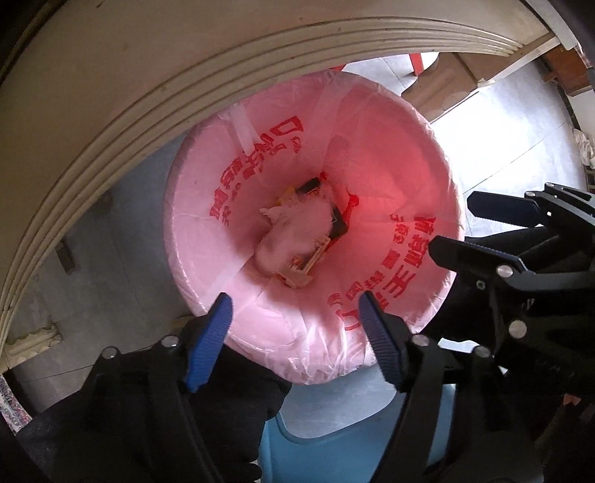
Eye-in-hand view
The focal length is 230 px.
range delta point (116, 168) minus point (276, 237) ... -288 millimetres
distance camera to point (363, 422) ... 244 millimetres
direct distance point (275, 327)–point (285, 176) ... 219 millimetres
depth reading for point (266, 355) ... 160 millimetres
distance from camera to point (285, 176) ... 334 millimetres
